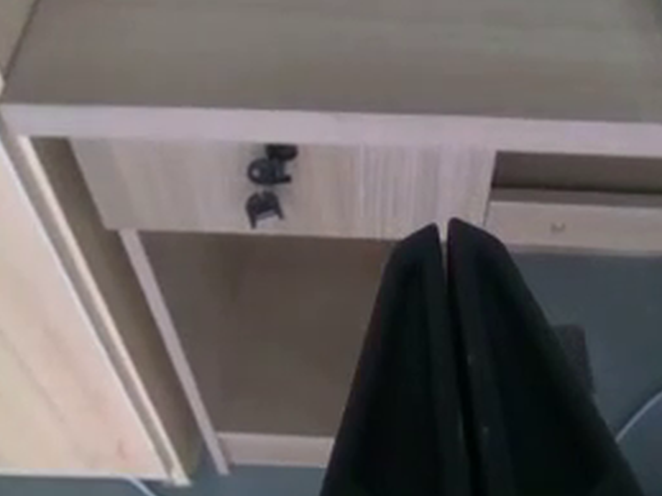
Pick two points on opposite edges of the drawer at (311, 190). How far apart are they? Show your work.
Physical size ≈ 29.8 cm
Opposite edges: (87, 185), (485, 195)
Size in pixels = sqrt((485 - 87)^2 + (195 - 185)^2) = 398 px
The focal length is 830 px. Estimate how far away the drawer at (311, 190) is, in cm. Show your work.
Distance = focal length * physical size / size in pixels = 830 * 29.8 / 398 = 62.1 cm
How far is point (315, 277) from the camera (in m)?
1.197
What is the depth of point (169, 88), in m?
0.544
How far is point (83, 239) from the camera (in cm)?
68.2
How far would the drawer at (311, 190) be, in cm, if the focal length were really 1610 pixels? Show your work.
Distance = focal length * physical size / size in pixels = 1610 * 29.8 / 398 = 120.5 cm
